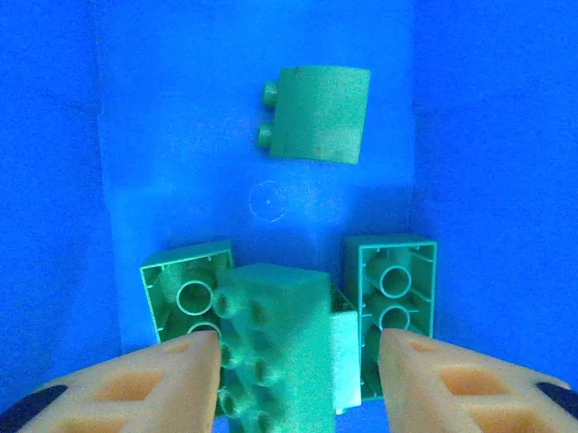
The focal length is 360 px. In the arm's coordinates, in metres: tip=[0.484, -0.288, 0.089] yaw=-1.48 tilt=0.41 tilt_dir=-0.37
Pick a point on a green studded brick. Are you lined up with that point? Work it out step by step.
Green studded brick: pixel (275, 329)
Spot straight below the gripper: (298, 349)
Gap right in the picture ≈ -0.006 m
Gap up in the picture ≈ 0.006 m
Picture right, in the arm's axes = (cos(yaw), sin(yaw)) = (cos(-1.48), sin(-1.48)) = (0.091, -0.996)
Picture up, in the arm's axes = (-sin(yaw), cos(yaw)) = (0.996, 0.091)
Move = gap right × picture right + gap up × picture up = -0.006 × (0.091, -0.996) + 0.006 × (0.996, 0.091) = (0.005, 0.007) m
New position = tip + move = (0.484, -0.288) + (0.005, 0.007) = (0.489, -0.281) m
Length of the move = √(0.005² + 0.007²) = 0.009 m
Lined up (within 0.02 m)? 0.009 < 0.02, so yes
